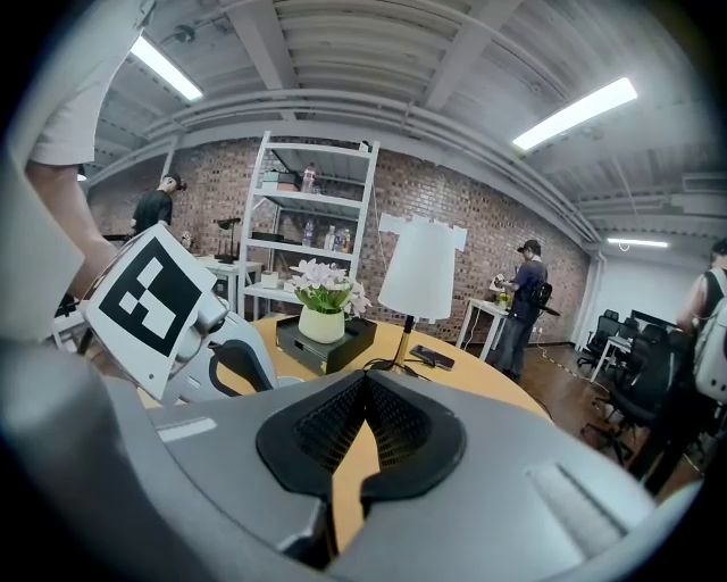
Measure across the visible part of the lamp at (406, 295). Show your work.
Physical span ≈ 13.4 cm
Edges: (380, 293), (450, 300)
Span in pixels = sqrt((450 - 380)^2 + (300 - 293)^2) = 70 px
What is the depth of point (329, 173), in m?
1.613
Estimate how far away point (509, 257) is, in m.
2.097
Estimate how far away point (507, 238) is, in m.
2.037
